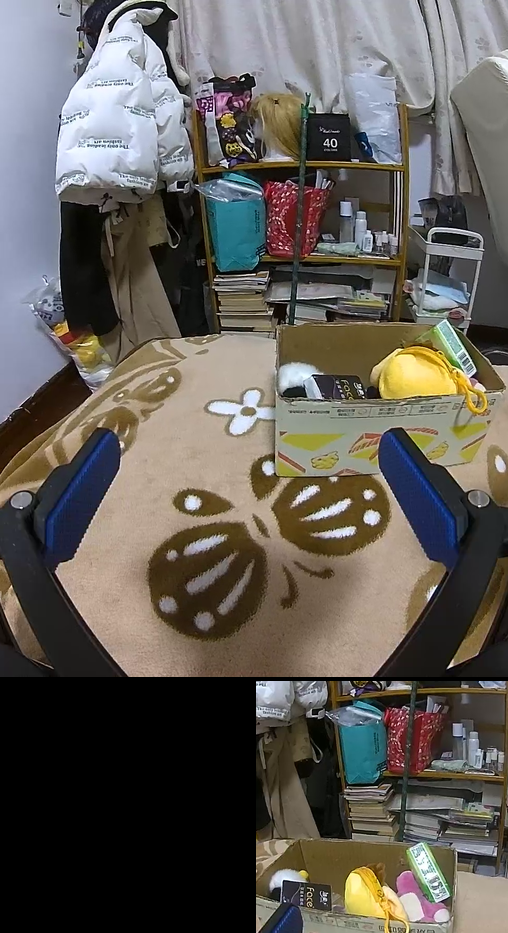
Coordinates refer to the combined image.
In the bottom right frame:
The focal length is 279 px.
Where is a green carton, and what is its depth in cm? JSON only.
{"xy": [428, 873], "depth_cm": 32.5}
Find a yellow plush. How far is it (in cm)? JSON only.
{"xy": [371, 894], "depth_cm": 27.3}
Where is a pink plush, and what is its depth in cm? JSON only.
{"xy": [416, 903], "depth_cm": 31.6}
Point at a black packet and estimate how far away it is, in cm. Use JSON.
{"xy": [306, 896], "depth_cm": 31.5}
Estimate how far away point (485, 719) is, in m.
1.164
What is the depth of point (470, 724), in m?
1.093
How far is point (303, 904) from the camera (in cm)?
30.6
